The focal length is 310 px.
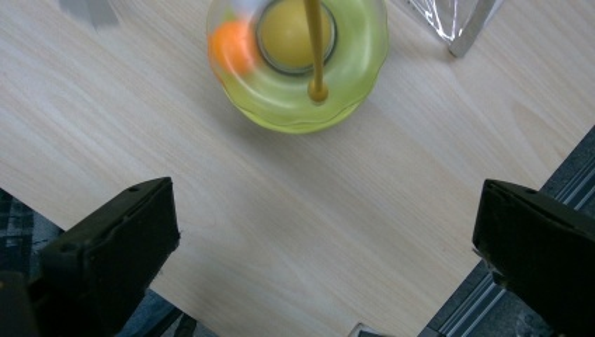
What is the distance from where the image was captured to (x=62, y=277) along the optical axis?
5.4cm

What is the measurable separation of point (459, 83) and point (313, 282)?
0.555 feet

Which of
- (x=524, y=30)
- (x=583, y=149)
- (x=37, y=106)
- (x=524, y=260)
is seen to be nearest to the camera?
(x=524, y=260)

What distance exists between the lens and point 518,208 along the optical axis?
7.1cm

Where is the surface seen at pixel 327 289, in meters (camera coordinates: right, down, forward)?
(0.021, 0.085, 0.213)

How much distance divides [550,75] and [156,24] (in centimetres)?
26.4

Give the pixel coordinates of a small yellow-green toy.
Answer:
[299, 61]

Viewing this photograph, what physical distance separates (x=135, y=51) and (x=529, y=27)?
0.849ft

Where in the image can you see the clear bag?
(452, 21)

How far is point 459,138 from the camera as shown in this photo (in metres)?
0.210

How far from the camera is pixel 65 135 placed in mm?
187

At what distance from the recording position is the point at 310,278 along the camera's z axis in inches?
8.32

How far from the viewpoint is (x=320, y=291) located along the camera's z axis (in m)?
0.213

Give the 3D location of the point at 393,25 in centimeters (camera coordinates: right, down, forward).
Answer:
(6.3, -9.3, 19.8)

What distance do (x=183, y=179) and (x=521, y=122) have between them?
9.24 inches

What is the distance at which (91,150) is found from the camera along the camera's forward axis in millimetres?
189

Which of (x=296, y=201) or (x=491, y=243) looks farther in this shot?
(x=296, y=201)

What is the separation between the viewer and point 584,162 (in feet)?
3.000

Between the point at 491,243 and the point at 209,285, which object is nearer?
the point at 491,243
